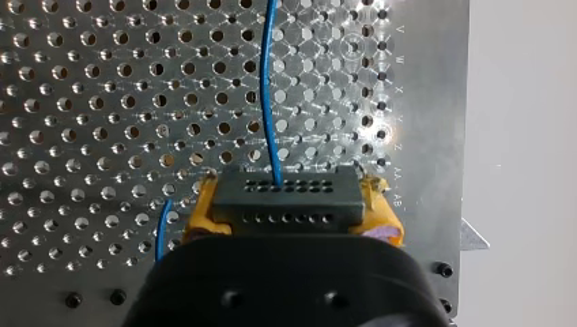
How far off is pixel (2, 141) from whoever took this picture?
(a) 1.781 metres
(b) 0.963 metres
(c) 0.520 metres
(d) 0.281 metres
(d) 0.281 metres
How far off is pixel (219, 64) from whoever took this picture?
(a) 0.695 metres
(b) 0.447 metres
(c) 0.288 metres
(c) 0.288 metres
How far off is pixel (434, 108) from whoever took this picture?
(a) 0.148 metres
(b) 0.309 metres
(b) 0.309 metres
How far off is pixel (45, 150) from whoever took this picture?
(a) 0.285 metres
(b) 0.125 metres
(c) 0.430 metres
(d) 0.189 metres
(a) 0.285 metres
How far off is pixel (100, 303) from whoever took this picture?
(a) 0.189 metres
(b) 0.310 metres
(b) 0.310 metres
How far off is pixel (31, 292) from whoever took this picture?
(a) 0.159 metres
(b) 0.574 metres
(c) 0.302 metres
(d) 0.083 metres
(c) 0.302 metres
